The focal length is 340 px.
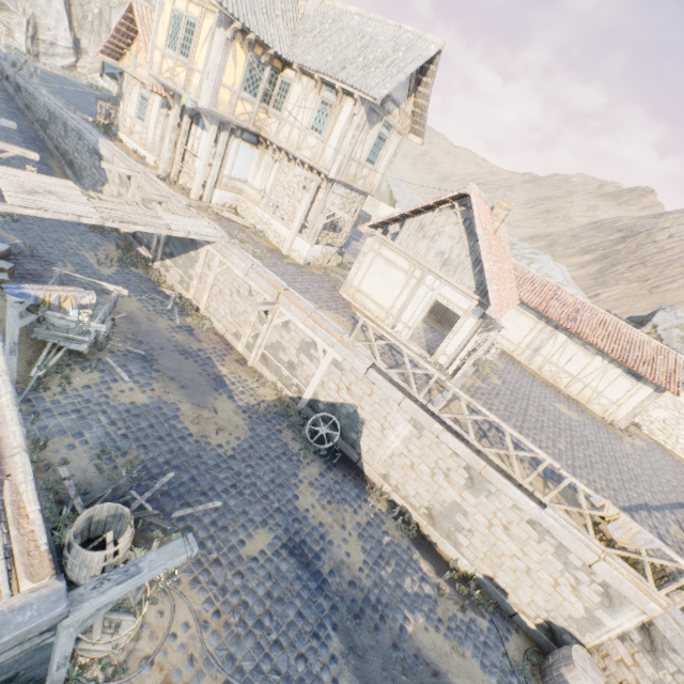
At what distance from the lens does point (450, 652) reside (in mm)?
8227

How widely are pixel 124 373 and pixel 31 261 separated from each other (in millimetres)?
6650

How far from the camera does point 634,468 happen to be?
14.5 m

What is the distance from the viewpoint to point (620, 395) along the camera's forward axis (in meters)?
18.0

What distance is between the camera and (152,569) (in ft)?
14.4

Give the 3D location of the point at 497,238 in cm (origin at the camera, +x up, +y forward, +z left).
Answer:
(427, 1416, -644)

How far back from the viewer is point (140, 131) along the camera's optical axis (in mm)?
18422

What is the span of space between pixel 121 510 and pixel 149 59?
1729cm

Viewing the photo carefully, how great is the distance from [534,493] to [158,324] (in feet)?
44.7

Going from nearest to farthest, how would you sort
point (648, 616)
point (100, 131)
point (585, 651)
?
1. point (648, 616)
2. point (585, 651)
3. point (100, 131)

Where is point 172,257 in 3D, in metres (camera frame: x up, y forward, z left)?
(3.86, 15.52, 7.69)

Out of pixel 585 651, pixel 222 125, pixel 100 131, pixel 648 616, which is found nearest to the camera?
pixel 648 616

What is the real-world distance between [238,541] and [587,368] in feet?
63.0

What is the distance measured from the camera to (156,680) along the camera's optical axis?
569 cm

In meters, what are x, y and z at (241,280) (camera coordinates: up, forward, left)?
(2.42, 13.47, 3.98)

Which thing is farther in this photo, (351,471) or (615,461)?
(615,461)

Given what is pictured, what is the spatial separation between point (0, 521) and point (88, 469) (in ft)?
14.9

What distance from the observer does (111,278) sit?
1410 centimetres

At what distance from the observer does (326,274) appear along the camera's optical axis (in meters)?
16.8

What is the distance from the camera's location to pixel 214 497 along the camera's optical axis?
8.64m

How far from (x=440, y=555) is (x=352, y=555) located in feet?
10.4

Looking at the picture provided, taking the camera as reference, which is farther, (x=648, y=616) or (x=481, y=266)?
(x=481, y=266)

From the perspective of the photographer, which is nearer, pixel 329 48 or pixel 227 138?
pixel 329 48
